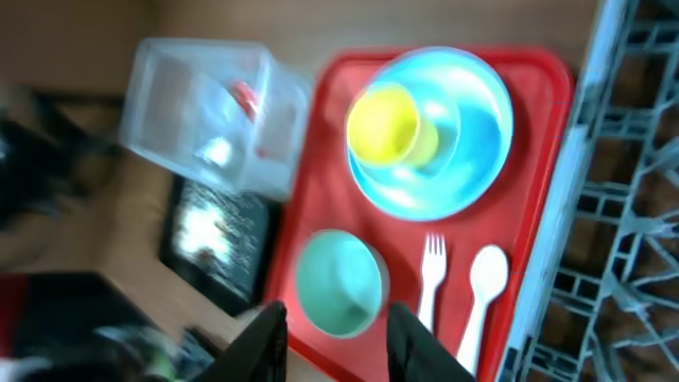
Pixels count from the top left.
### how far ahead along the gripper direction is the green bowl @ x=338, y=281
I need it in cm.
Approximately 28.2 centimetres.

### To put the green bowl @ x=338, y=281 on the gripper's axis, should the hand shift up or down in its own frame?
Shift down.

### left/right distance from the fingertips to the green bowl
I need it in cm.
Close to 0.2 centimetres right.

